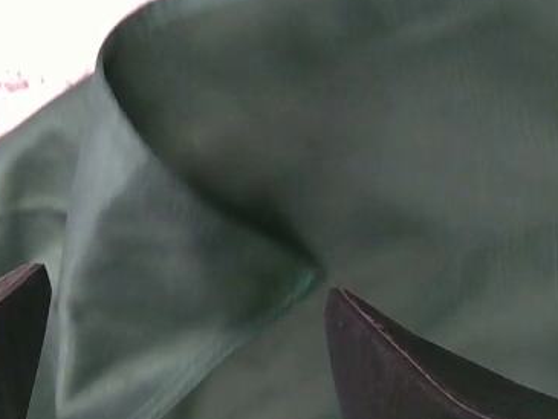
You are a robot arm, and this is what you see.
- point (26, 289) camera range (m): 0.136
- point (71, 239) vs point (32, 366) nearer: point (32, 366)
- distance camera to point (520, 250) (m): 0.178
- camera range to point (40, 251) (m): 0.197
- distance between point (497, 2) and point (32, 366) (m): 0.143
- point (26, 289) → point (71, 239) length (m): 0.047
- camera depth of point (497, 2) (m): 0.154
- camera range to point (382, 34) (m): 0.162
